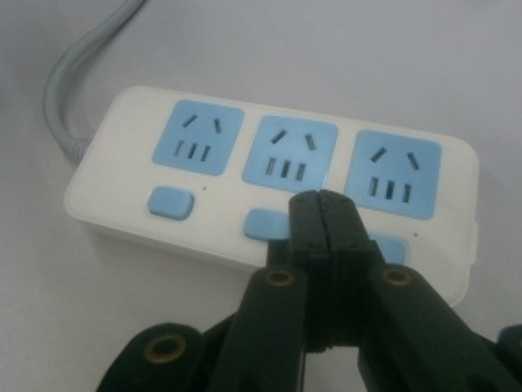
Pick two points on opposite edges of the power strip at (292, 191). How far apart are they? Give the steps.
True size ≈ 16.3 cm
Endpoints: (85, 155), (474, 224)
Apparent size = √((474 − 85)² + (224 − 155)²) = 395 px
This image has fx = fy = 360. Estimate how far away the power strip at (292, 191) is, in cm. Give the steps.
Depth = focal length × true size / apparent size = 360 × 16.3 / 395 = 14.9 cm
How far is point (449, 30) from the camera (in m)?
0.197
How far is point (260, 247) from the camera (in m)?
0.134
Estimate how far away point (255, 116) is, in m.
0.155
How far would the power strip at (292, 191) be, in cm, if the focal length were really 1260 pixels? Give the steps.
Depth = focal length × true size / apparent size = 1260 × 16.3 / 395 = 52.0 cm
